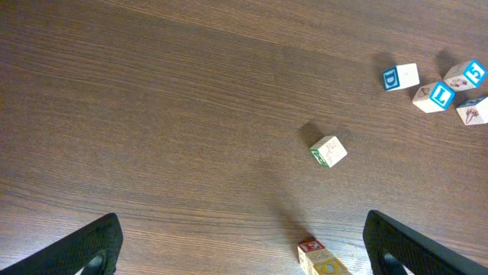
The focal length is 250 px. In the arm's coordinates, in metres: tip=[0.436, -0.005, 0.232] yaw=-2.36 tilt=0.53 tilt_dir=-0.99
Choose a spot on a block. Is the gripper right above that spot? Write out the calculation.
Block: pixel (435, 95)
Spot straight below the gripper: (223, 175)
Error right in the picture ≈ 0.293 m
Error up in the picture ≈ 0.111 m
Picture right, in the arm's axes = (cos(yaw), sin(yaw)) = (cos(-2.36), sin(-2.36)) = (-0.710, -0.704)
Picture up, in the arm's axes = (-sin(yaw), cos(yaw)) = (0.704, -0.710)
Move = error right × picture right + error up × picture up = 0.293 × (-0.710, -0.704) + 0.111 × (0.704, -0.710) = (-0.130, -0.285) m
New position = tip + move = (0.436, -0.005) + (-0.130, -0.285) = (0.306, -0.290) m
Distance to move = √((-0.130)² + (-0.285)²) = 0.313 m
Lined up (within 0.02 m)? 0.313 ≥ 0.02, so no
